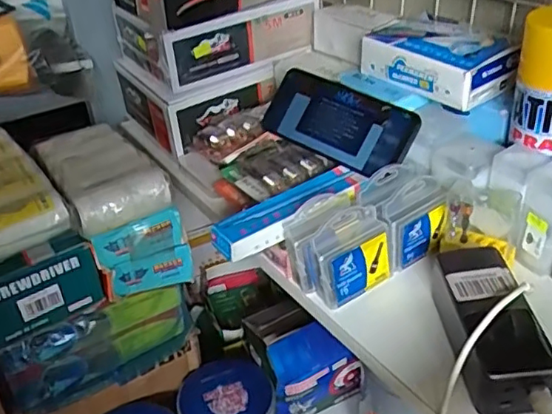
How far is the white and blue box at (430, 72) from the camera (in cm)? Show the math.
Edges: (360, 68), (515, 72)
Actual size across the line of sight ~ 15.7 cm
Size in pixels = sqrt((515 - 360)**2 + (72 - 68)**2) = 155 px
Focal length ~ 590 px
Distance from the camera = focal length * actual size / size in pixels = 590 * 15.7 / 155 = 59.8 cm
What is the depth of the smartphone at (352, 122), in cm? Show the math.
Edges: (275, 92), (407, 153)
Actual size across the line of sight ~ 15.0 cm
Size in pixels = sqrt((407 - 275)**2 + (153 - 92)**2) = 145 px
Distance from the camera = focal length * actual size / size in pixels = 590 * 15.0 / 145 = 61.0 cm
